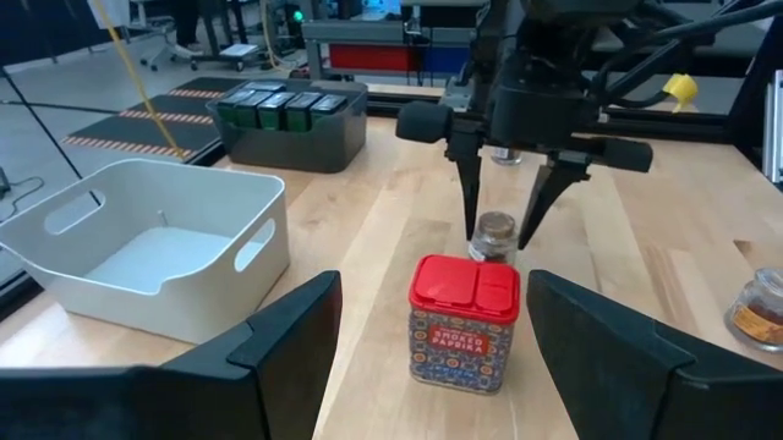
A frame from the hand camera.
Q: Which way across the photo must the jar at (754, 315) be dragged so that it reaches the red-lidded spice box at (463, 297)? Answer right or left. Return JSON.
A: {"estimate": "left"}
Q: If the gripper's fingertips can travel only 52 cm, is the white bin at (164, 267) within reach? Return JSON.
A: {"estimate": true}
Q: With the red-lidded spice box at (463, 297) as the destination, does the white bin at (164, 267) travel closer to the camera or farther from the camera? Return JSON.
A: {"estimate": "closer"}
